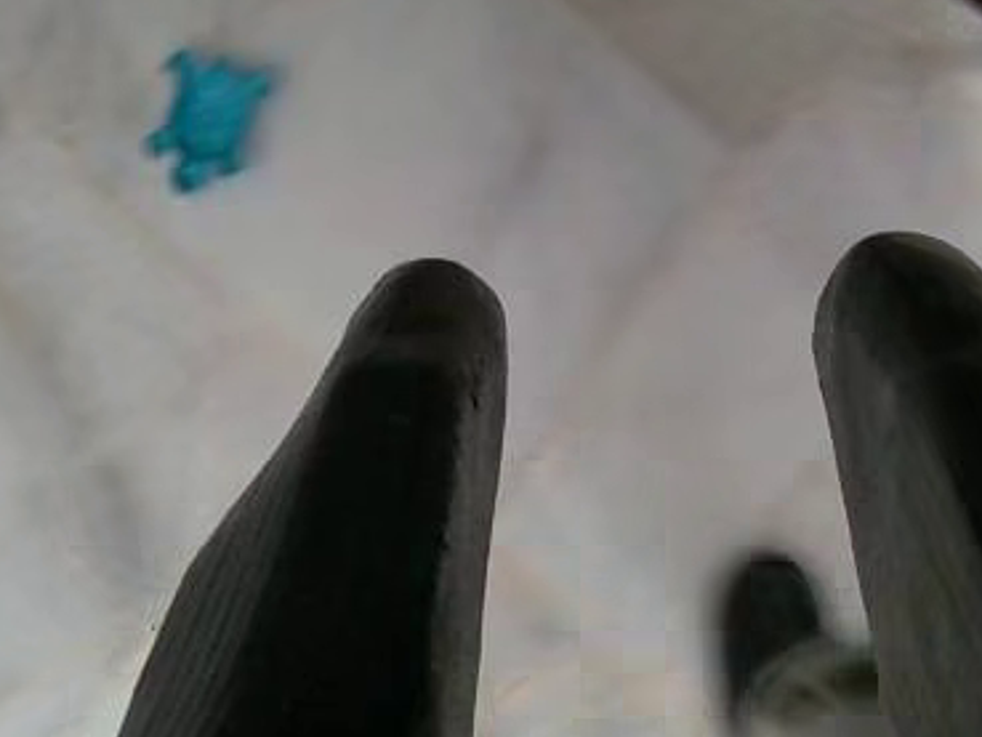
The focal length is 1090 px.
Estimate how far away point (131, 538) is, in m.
0.682
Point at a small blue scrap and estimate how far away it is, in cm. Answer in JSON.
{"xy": [216, 94], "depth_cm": 71.5}
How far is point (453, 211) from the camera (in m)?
0.698
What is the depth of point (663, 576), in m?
0.656
